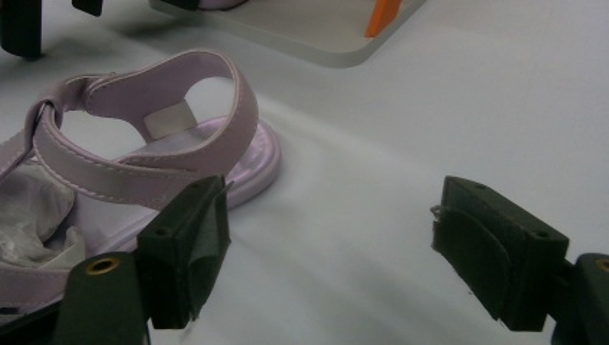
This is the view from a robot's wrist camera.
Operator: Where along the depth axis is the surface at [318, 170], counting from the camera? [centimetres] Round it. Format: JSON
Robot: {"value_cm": 17}
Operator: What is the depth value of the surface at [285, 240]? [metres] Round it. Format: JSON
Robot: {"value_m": 0.14}
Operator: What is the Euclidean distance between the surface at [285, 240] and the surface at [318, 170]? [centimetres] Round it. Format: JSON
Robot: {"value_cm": 4}
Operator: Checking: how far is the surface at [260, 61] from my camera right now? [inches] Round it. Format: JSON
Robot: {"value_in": 9}
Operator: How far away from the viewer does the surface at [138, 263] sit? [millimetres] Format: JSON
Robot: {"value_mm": 63}
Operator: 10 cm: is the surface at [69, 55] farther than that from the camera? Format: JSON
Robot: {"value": true}
